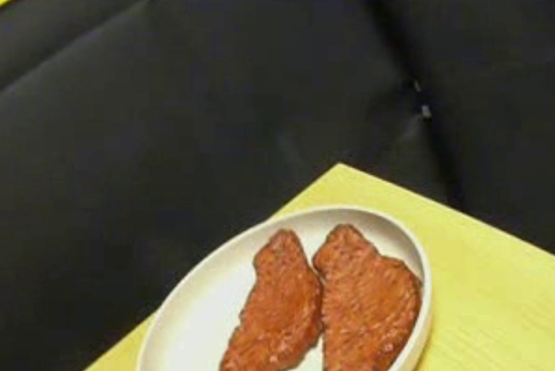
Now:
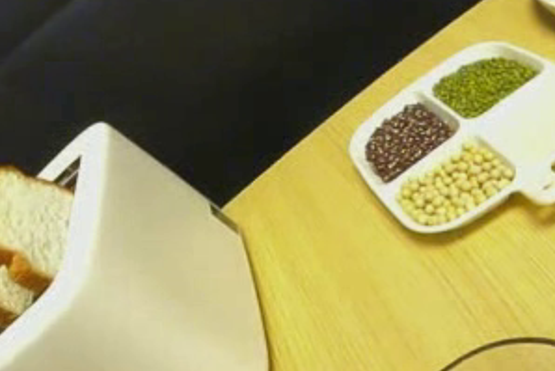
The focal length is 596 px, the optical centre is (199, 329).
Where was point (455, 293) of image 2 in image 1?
out of view
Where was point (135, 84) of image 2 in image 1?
out of view
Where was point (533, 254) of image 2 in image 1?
out of view
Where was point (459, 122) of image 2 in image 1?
out of view
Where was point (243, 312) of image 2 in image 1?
out of view
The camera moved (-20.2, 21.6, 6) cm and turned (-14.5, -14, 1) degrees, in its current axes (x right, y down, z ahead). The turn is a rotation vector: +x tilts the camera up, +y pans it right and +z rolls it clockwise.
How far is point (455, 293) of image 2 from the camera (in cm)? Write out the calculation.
In image 1: out of view, so can't triangulate
Depth by eye: about 31.8 cm
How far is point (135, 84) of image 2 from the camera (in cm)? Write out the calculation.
In image 1: out of view, so can't triangulate
Depth by eye: about 53.1 cm
